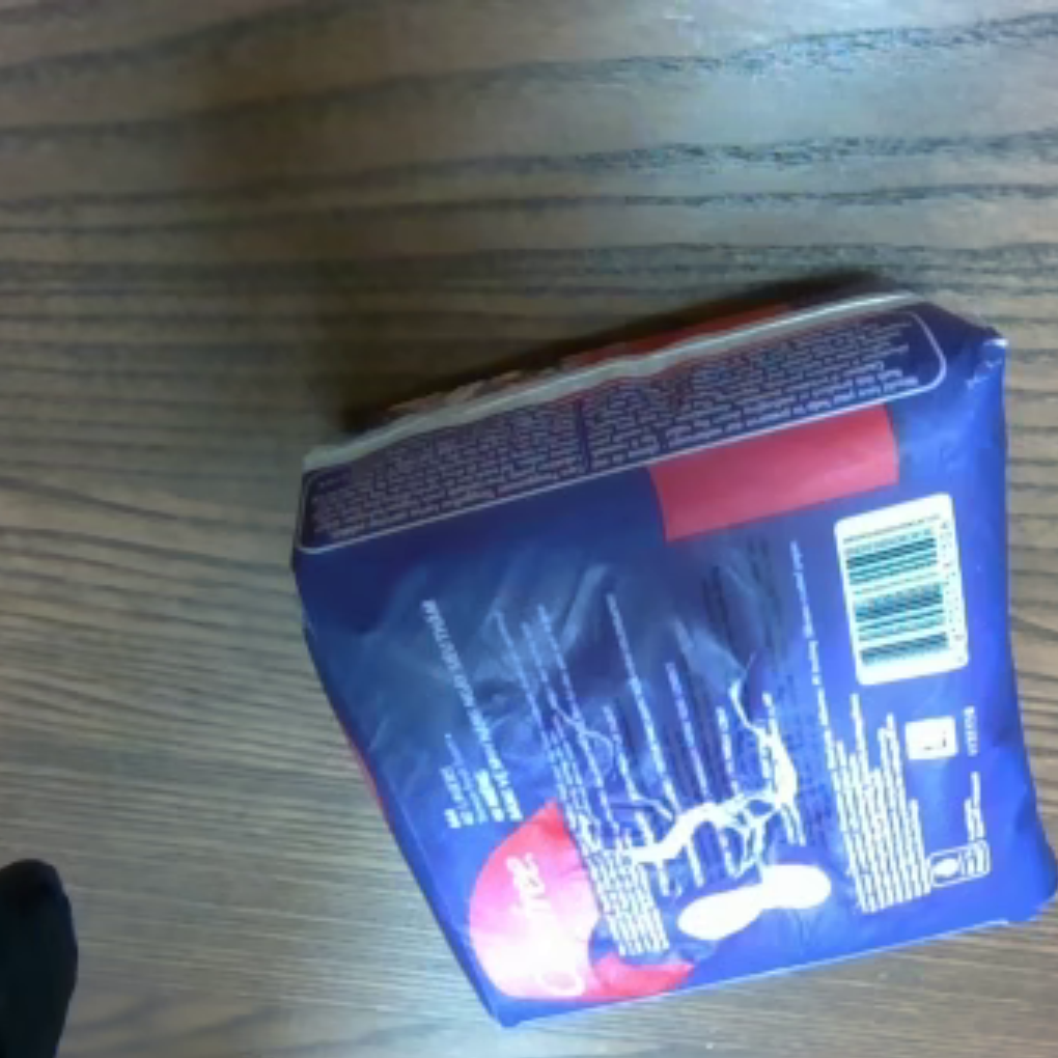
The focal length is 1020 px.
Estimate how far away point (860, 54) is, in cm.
17.8
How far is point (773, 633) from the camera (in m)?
0.166
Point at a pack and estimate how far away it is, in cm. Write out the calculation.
Location: (648, 558)
Edge pixels: (343, 725), (1005, 593)
Size in pixels = √((1005 − 343)² + (725 − 593)²) = 675 px
Real size ≈ 11.4 cm
Depth = focal length × real size / size in pixels = 1020 × 11.4 / 675 = 17.2 cm
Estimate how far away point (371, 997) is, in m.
0.294
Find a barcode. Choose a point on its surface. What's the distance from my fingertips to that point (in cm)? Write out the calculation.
Where the fingertips would meet: pixel (568, 920), depth ≈ 9.5 cm
Barcode: pixel (897, 543), depth ≈ 16.0 cm
Forward = object depth − fingertip depth = 16.0 − 9.5 = 6.5 cm
Right of the fingertips ≈ 5.1 cm
Down from the fingertips ≈ -3.7 cm
Distance = √(forward² + right² + down²) = √(6.5² + 5.1² + (-3.7)²) = 9.1 cm
